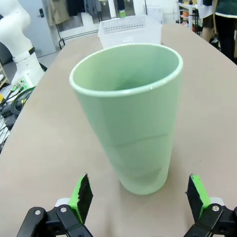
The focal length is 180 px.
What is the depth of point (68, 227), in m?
0.08
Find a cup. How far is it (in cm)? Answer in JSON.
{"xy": [131, 118], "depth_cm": 11.5}
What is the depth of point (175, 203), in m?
0.20
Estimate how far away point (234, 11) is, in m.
1.23
